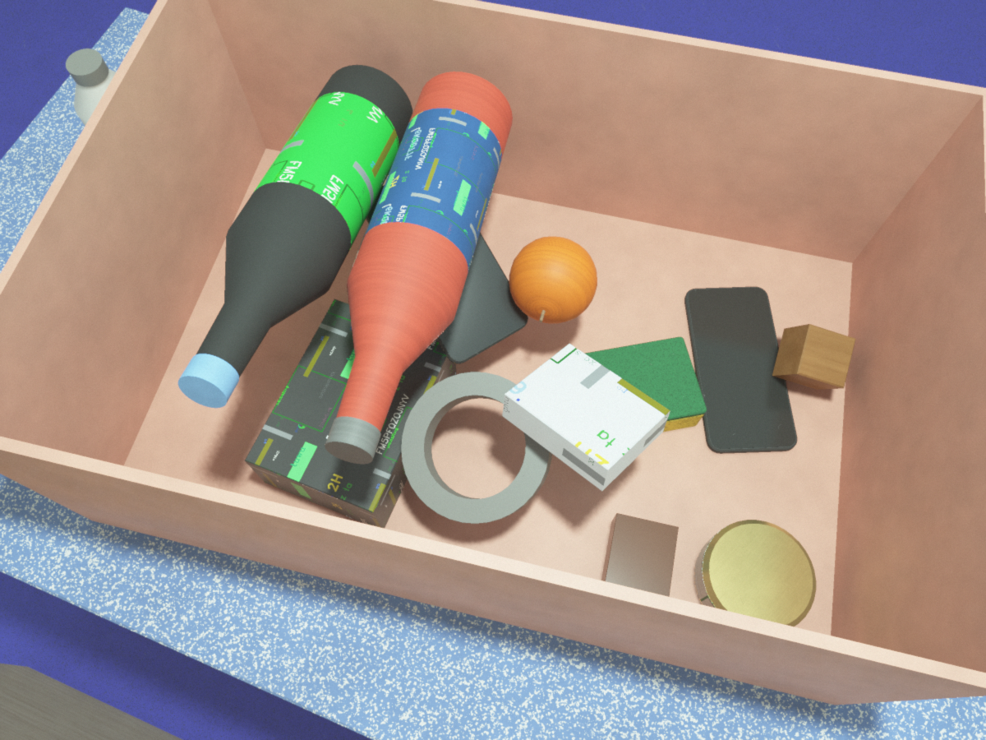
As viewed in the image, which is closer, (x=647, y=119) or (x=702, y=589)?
(x=702, y=589)

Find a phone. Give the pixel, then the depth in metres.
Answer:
[739,371], 0.688 metres

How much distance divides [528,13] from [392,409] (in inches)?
12.30

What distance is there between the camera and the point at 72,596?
0.62 meters

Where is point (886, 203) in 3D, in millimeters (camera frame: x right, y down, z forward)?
(331, -140, 661)

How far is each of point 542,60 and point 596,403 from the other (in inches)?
10.77

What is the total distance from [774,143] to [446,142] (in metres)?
0.27

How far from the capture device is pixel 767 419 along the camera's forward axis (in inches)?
26.34

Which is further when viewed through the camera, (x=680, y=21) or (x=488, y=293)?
(x=680, y=21)

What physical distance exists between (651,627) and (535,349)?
301 mm

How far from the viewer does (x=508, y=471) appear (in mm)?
659

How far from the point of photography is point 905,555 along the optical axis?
1.684 feet

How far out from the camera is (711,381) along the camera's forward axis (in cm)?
68.3

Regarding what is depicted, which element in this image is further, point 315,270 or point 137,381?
point 137,381

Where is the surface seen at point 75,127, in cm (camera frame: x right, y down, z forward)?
(-43.2, -25.1, 81.3)

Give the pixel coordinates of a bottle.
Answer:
(301, 221)

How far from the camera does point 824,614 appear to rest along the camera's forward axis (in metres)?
0.61

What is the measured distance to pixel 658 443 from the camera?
0.67 metres

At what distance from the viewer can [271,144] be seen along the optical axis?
2.591 feet
